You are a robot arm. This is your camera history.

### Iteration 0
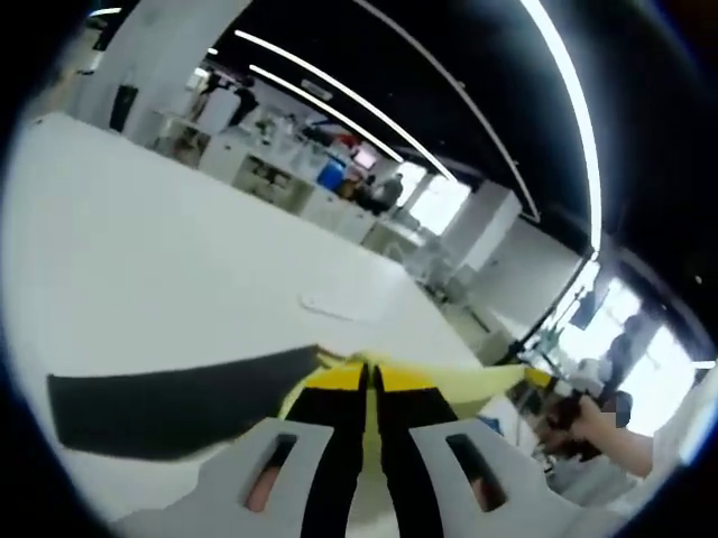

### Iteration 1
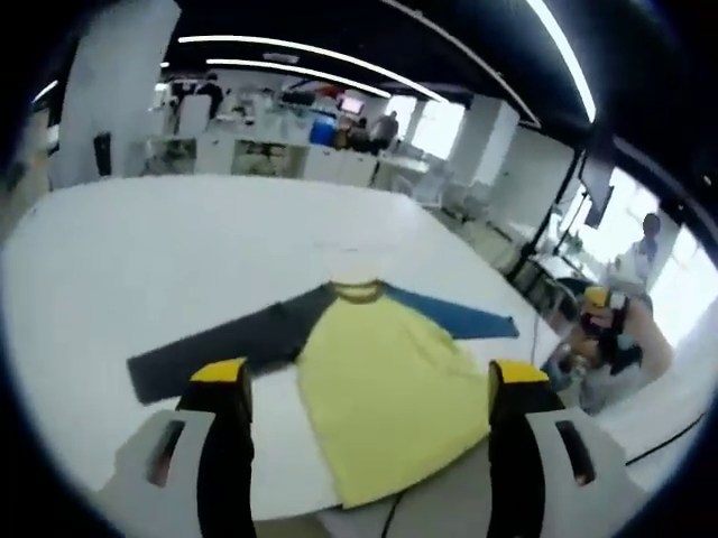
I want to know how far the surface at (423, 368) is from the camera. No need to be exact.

0.4 m

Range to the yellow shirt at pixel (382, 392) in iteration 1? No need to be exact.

0.4 m

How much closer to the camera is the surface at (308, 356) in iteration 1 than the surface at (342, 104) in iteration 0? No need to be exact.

5.1 m

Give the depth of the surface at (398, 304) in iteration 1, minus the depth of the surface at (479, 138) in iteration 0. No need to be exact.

-2.8 m

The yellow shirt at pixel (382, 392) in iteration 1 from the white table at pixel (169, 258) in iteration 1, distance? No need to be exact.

0.5 m

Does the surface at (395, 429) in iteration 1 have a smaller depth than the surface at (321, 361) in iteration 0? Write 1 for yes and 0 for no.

1

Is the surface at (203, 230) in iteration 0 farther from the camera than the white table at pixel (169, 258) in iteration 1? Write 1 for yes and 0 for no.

1

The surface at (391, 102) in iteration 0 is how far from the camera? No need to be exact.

4.0 m

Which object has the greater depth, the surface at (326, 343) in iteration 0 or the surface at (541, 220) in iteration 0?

the surface at (541, 220) in iteration 0

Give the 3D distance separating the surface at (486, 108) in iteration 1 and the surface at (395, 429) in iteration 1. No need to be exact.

4.9 m

